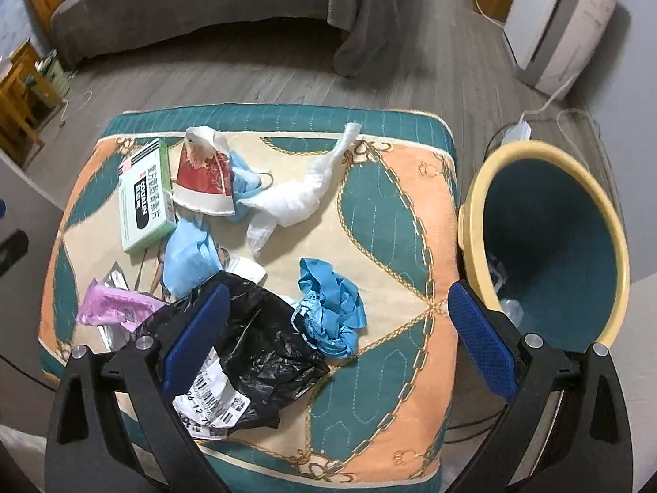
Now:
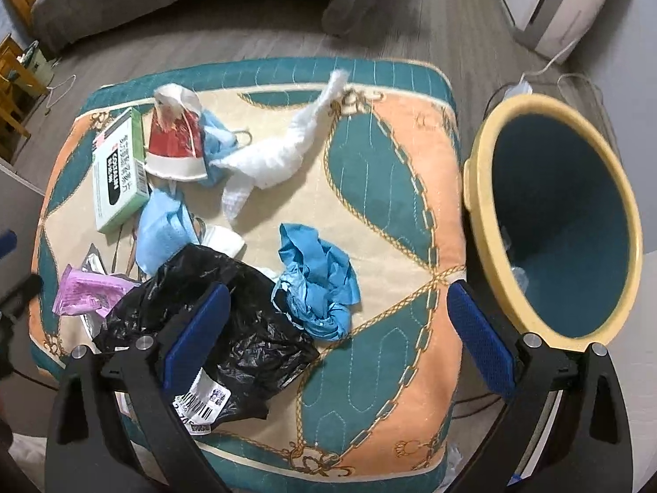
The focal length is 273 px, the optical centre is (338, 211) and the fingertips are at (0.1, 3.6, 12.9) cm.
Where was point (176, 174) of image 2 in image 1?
[205, 208]
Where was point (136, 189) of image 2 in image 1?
[165, 217]
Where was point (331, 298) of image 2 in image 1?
[342, 322]
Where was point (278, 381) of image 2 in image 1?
[293, 392]
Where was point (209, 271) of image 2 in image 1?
[238, 296]
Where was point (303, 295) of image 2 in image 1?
[319, 319]
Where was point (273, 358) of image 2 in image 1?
[289, 372]
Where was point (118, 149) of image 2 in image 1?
[147, 177]
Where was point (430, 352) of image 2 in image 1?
[426, 371]
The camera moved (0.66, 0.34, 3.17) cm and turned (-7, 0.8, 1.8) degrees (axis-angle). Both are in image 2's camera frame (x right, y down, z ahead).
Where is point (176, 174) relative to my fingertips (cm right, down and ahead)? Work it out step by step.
Same point in image 1: (205, 208)
Lens distortion: too large to triangulate
Depth: about 18.3 cm
Right of the camera: about -12.6 cm
Down from the camera: about -2.8 cm
From the fingertips = (right, down, depth) - fingertips = (-12.6, -2.8, 18.3) - (0.1, 3.6, 12.9) = (-12.7, -6.4, 5.4) cm
Between the fingers? no
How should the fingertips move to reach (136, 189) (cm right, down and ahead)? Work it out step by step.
Same point in image 1: (165, 217)
Lens distortion: too large to triangulate
Depth: about 18.5 cm
Right of the camera: about -17.3 cm
Down from the camera: about -1.9 cm
From the fingertips = (right, down, depth) - fingertips = (-17.3, -1.9, 18.5) - (0.1, 3.6, 12.9) = (-17.4, -5.5, 5.6) cm
Between the fingers? no
